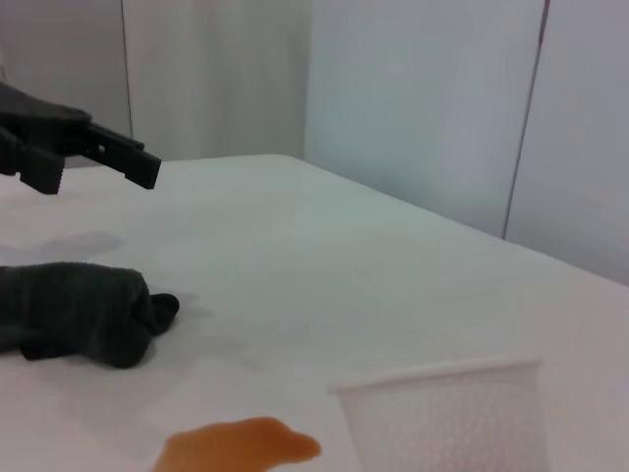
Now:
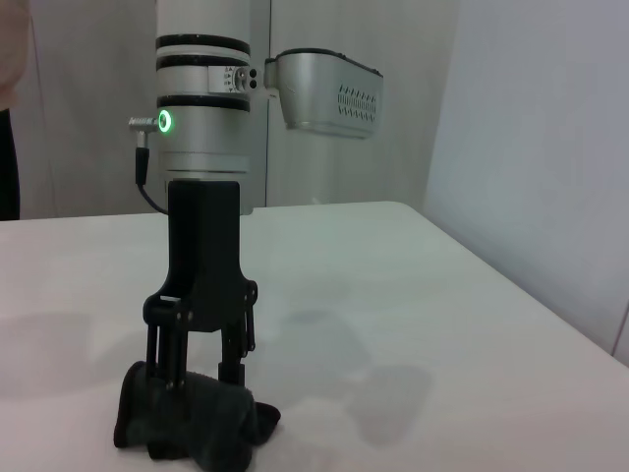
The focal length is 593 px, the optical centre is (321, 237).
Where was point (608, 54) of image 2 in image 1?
out of view
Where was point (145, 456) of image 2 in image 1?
[19, 358]
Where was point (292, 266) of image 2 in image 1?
[174, 205]
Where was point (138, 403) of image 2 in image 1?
[4, 306]
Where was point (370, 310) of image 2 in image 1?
[263, 229]
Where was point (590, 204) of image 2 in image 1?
[461, 110]
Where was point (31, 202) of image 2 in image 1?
out of view
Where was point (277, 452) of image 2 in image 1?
[179, 339]
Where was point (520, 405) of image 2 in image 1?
[425, 280]
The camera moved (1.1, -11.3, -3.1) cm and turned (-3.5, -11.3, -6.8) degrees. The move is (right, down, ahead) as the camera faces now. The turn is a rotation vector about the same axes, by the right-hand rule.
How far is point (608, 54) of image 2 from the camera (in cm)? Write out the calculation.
Same point in image 1: out of view, so can't triangulate
Depth ≈ 58.5 cm
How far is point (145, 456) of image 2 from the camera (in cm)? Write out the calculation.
Same point in image 1: (19, 358)
Lens distortion: small
With the camera's turn undone = (19, 358) rotated by (3.5, 11.3, 6.8) degrees = (147, 286)
Shift in y = 286 − 456 = -170 px
Pixels from centre = 286 − 237 = 49 px
Depth = (focal length × move down − pixels from centre × move ahead) / shift = (593 × (-11.3) − 49 × (-3.1)) / (-170) = (-6700.9 − (-151.9)) / (-170) = -6549 / (-170) = 38.5 cm
